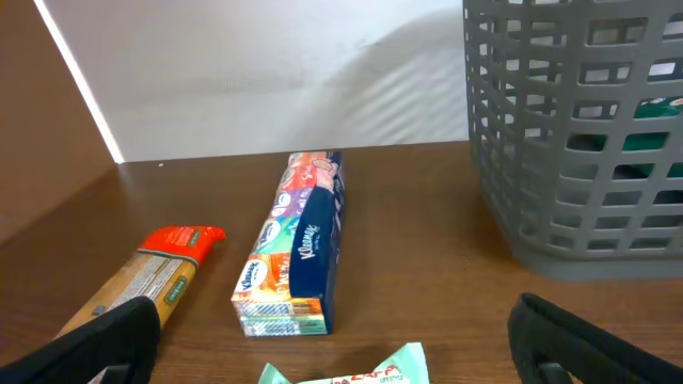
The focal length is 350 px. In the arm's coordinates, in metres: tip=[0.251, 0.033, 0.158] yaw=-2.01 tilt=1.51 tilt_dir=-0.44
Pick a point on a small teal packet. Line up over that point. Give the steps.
Small teal packet: pixel (399, 366)
Where the gripper would land: below the picture
Offset right in the picture ~ 0.023 m
Offset up in the picture ~ 0.064 m
Picture right, in the arm's axes = (cos(yaw), sin(yaw)) = (cos(-2.01), sin(-2.01)) = (-0.425, -0.905)
Picture up, in the arm's axes = (-sin(yaw), cos(yaw)) = (0.905, -0.425)
Move = offset right * picture right + offset up * picture up = 0.023 * (-0.425, -0.905) + 0.064 * (0.905, -0.425) = (0.048, -0.048) m
Target = tip + move = (0.251, 0.033) + (0.048, -0.048) = (0.299, -0.015) m
Length of the move = sqrt(0.048**2 + (-0.048)**2) = 0.068 m
Lined up to begin with (within 0.02 m)? 0.068 >= 0.02, so no
